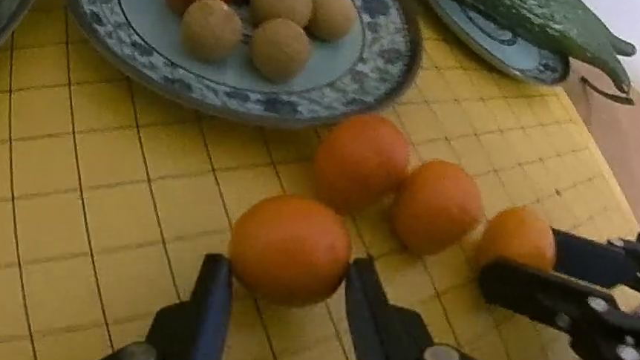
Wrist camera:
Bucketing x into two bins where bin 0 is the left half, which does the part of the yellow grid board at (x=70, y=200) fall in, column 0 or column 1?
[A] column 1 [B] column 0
[B]
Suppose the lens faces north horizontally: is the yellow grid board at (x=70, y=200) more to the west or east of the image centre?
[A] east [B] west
[B]
